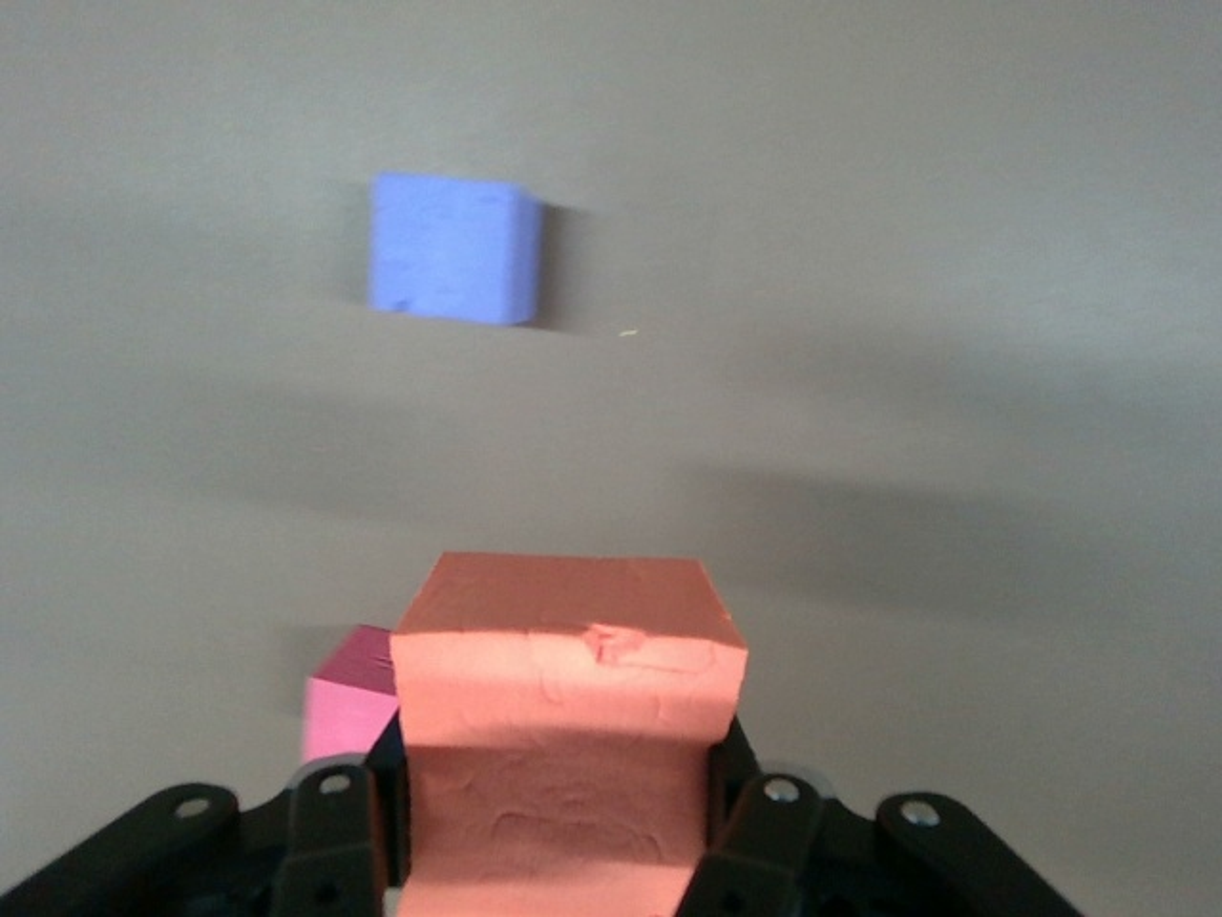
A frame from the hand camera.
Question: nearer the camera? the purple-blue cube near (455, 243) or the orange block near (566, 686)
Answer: The orange block

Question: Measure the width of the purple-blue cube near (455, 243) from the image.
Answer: 7.9 centimeters

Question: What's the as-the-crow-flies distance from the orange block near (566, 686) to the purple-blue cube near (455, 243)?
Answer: 24.3 centimeters

